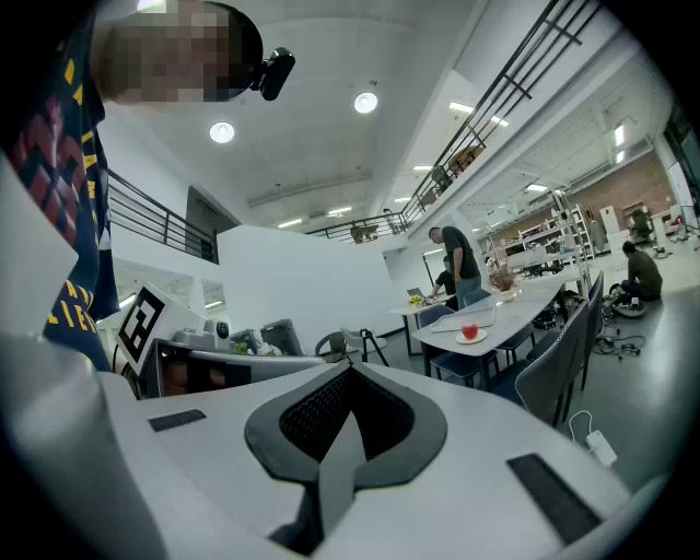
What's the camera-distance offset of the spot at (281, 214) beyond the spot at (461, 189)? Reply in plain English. Relative to the camera, the spot at (281, 214) is deeper than the spot at (461, 189) by 4.11 meters.
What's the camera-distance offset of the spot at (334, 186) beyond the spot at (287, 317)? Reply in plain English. Relative to the camera, the spot at (334, 186) is deeper than the spot at (287, 317) by 2.70 meters.
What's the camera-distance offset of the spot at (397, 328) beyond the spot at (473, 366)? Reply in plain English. Relative to the camera, the spot at (397, 328) is deeper than the spot at (473, 366) by 2.91 meters.
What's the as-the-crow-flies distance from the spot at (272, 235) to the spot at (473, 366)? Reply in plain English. The 3D distance between the spot at (272, 235) and the spot at (473, 366) comes to 4.15 meters.
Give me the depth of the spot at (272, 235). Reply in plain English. In camera coordinates, the spot at (272, 235) has a depth of 3.60 meters.
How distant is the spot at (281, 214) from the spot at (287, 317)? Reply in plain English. Measured point to point, the spot at (287, 317) and the spot at (281, 214) are 5.53 meters apart.
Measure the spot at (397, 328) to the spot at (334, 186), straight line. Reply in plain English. The real-world distance between the spot at (397, 328) and the spot at (334, 186) is approximately 5.77 meters.
